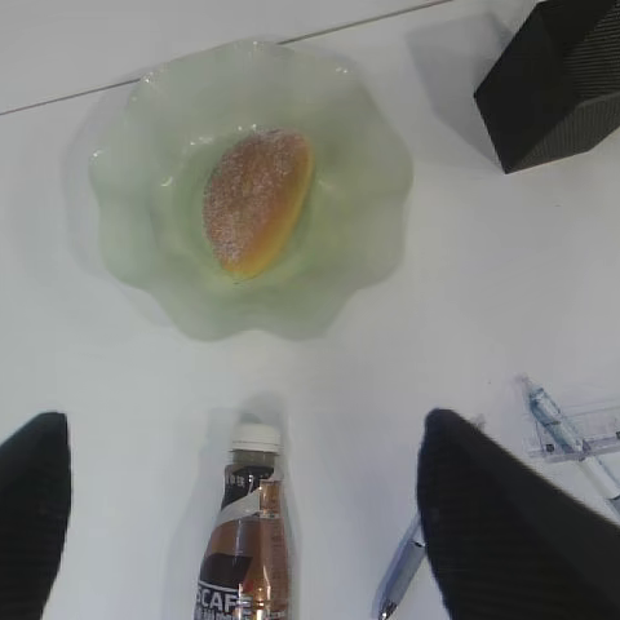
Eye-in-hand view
* **the bread long side:** 4 in
* **the bread grasp width:** 3 in
* **the plate width across:** 8 in
* **Distance (the coffee bottle at (246, 544), the plate at (362, 247)):** 8 in
